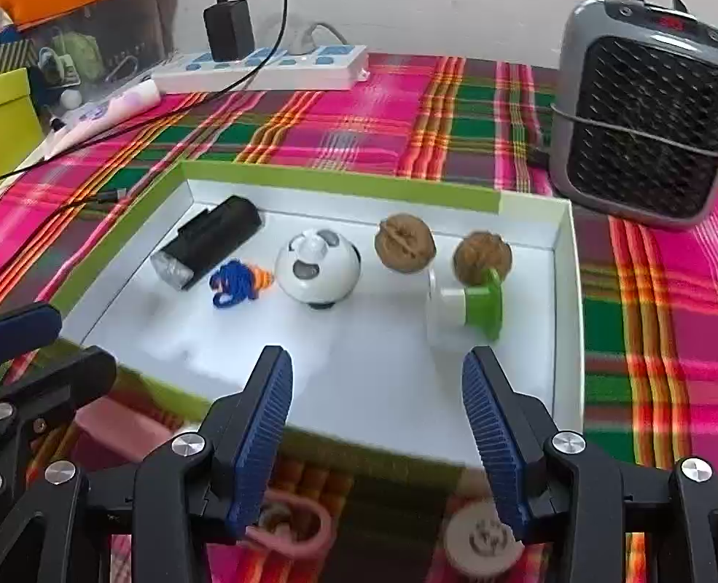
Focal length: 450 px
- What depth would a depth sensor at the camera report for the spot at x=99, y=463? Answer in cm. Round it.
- about 17 cm
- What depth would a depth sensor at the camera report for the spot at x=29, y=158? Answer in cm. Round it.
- about 40 cm
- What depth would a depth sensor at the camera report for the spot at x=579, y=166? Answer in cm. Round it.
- about 23 cm
